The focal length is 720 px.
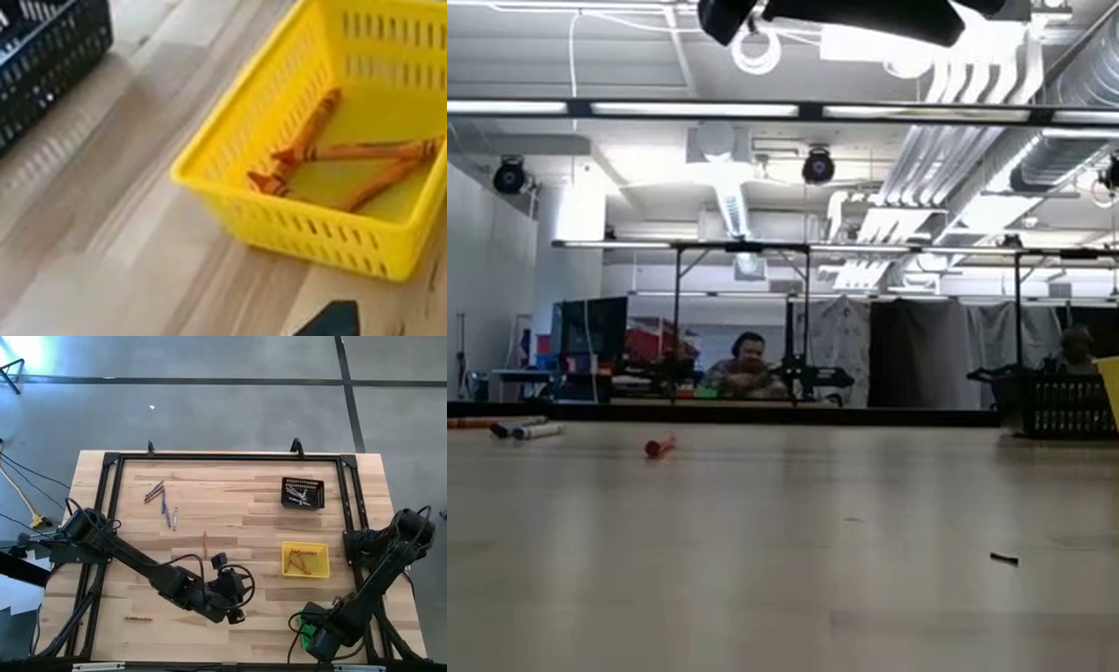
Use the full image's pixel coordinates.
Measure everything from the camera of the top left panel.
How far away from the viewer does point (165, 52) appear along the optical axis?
491 millimetres

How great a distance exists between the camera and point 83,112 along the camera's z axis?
466 millimetres

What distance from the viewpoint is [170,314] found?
340 millimetres

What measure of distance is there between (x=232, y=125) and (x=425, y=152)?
0.317 ft

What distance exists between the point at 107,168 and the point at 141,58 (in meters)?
0.098

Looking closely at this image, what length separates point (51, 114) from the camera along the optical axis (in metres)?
0.471

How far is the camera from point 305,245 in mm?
321

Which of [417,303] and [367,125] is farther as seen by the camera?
[367,125]

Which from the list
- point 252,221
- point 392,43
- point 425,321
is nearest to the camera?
point 425,321

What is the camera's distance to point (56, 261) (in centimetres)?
38.3

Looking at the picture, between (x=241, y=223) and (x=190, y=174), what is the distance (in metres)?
0.032

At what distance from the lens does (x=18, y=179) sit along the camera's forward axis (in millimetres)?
436

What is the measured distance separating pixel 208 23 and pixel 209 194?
21.9 cm

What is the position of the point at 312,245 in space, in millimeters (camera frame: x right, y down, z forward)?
(40, 34, 318)

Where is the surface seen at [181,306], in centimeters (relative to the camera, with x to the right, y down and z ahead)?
(-1.8, 6.4, 34.2)

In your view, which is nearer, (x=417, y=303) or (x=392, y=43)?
(x=417, y=303)

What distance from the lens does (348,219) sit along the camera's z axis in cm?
28.1

